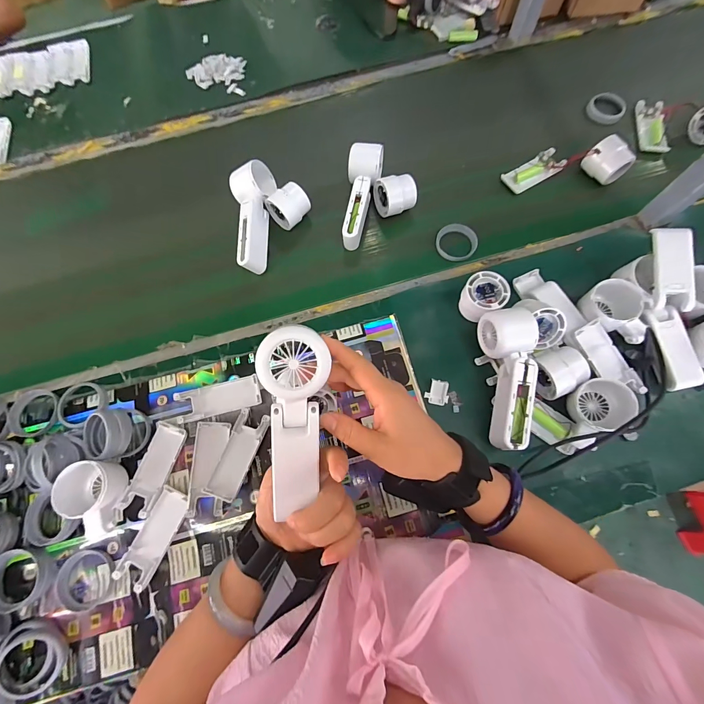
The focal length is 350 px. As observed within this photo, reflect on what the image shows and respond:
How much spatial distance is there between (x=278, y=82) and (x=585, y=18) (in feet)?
2.02

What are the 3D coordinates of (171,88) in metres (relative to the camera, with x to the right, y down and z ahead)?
(-0.328, -0.480, 0.627)

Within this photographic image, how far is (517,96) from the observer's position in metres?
0.59

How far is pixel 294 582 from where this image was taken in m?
0.28

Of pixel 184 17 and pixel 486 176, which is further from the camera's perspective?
pixel 184 17

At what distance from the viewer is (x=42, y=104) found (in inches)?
24.88

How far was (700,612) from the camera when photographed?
203 millimetres

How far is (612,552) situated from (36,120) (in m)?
1.70

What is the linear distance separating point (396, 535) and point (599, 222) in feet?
1.75

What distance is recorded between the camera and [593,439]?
39.1 cm

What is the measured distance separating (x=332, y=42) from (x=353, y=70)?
7.8cm

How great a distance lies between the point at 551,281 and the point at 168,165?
0.66 meters

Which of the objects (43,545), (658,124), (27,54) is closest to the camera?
(43,545)

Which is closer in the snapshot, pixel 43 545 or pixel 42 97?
pixel 43 545

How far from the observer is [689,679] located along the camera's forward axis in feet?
0.59

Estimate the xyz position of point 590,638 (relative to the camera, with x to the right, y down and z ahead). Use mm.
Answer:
(146, 175, 212)

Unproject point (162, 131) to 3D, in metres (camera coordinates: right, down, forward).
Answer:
(-0.334, -0.388, 0.606)

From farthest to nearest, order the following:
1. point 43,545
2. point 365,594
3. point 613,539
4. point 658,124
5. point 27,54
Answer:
point 613,539 > point 27,54 > point 658,124 > point 43,545 > point 365,594

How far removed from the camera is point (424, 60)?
2.097 feet

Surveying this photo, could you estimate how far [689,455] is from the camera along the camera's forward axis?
41.8 centimetres

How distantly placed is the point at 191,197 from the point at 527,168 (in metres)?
0.57

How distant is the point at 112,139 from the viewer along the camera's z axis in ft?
1.99
